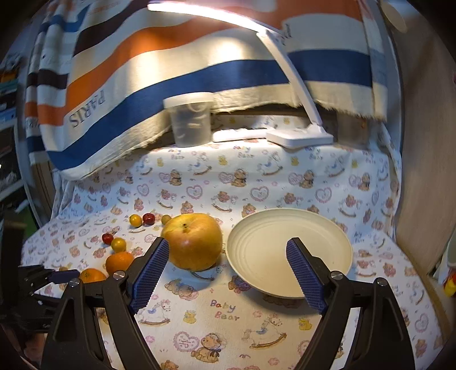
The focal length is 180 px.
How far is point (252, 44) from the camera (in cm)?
27.3
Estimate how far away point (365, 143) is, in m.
0.272
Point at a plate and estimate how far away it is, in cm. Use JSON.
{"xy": [266, 251], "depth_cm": 25.6}
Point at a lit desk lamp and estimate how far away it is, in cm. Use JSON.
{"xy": [285, 65], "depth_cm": 24.0}
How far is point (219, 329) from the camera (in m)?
0.149
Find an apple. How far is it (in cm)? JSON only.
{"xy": [193, 241], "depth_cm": 19.8}
